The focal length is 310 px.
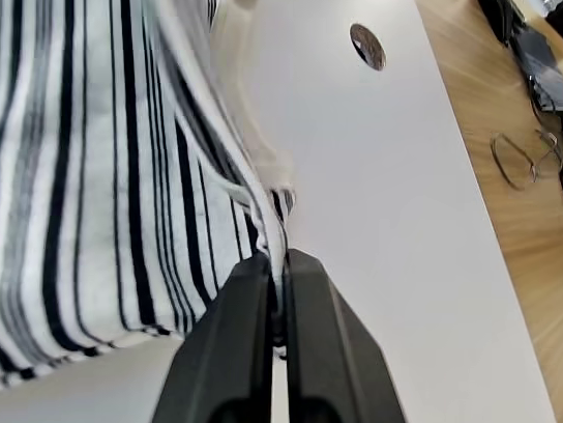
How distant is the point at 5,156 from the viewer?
0.396ft

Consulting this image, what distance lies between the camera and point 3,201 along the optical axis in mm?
116

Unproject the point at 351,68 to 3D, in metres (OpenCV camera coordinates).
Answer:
(0.064, -0.130, 0.290)

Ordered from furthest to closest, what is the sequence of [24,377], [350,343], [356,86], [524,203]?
[524,203], [356,86], [24,377], [350,343]

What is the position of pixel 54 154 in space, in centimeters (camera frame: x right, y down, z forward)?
(-8.9, -2.2, 12.6)

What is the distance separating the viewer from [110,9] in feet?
0.495

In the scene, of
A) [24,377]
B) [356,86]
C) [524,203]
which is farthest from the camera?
[524,203]

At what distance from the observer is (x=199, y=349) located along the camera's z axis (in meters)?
0.061

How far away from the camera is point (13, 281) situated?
4.20 inches

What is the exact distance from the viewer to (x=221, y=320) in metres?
0.065

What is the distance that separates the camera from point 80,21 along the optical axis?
147mm

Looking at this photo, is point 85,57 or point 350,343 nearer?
point 350,343

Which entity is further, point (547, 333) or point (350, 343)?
point (547, 333)

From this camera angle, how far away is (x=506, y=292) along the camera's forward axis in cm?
30.2

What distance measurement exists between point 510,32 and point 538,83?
11.0 centimetres

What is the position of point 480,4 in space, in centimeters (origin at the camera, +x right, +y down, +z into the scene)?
(37.8, -39.1, 59.7)

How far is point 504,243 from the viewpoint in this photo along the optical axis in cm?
33.5

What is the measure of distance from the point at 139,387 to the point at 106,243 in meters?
0.057

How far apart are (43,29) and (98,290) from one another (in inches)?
4.63

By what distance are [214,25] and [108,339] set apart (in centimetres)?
18.1

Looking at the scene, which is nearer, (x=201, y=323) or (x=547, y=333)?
(x=201, y=323)

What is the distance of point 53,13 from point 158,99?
0.199 feet

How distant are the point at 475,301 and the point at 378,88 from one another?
0.214 meters
